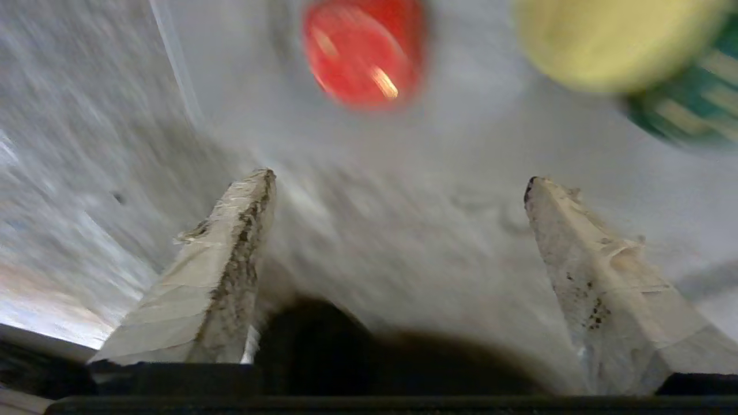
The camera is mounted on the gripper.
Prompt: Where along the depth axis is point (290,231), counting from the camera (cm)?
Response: Roughly 37.2 centimeters

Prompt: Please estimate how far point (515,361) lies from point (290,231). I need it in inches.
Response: Roughly 12.8 inches

